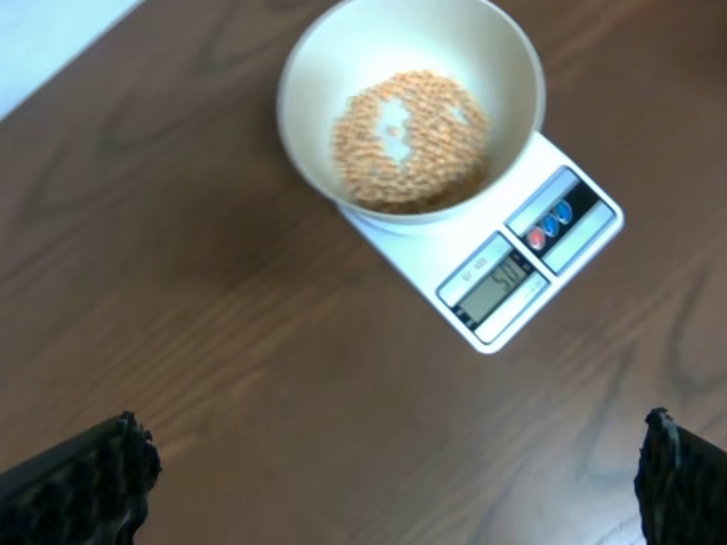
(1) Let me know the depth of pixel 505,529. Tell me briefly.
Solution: It's 354 millimetres away.
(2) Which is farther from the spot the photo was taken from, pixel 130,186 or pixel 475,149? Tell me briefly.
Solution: Probably pixel 130,186.
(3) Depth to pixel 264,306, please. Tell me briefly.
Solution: Looks like 418 millimetres.
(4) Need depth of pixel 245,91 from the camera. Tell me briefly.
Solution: Looks like 466 millimetres.
